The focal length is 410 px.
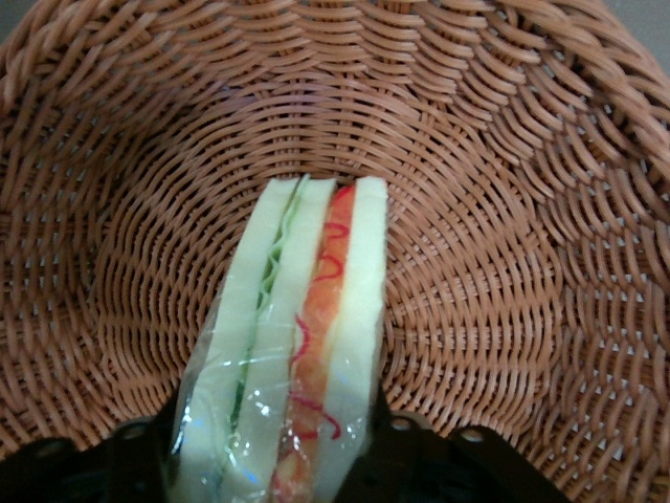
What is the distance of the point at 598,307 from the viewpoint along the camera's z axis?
0.156 meters

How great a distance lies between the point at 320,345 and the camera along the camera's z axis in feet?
0.392

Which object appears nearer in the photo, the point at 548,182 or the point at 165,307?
the point at 548,182

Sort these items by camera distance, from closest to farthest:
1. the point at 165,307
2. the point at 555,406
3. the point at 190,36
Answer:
the point at 190,36 < the point at 555,406 < the point at 165,307

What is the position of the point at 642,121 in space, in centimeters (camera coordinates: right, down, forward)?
(9.0, -4.0, 11.9)

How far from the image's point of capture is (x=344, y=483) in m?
0.087

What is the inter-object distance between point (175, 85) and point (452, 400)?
0.177 m

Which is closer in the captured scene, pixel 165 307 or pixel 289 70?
pixel 289 70

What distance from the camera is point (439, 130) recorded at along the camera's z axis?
0.162 m

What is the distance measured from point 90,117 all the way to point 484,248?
165 mm

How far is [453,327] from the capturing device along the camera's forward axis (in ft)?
0.575

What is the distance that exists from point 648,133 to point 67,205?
215mm

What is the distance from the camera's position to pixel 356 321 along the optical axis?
0.125 m

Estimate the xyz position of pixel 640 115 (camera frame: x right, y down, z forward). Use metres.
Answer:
(0.089, -0.041, 0.119)

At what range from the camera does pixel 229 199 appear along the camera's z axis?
7.07 inches

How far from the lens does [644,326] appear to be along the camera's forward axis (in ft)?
0.466

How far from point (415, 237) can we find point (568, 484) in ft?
0.383
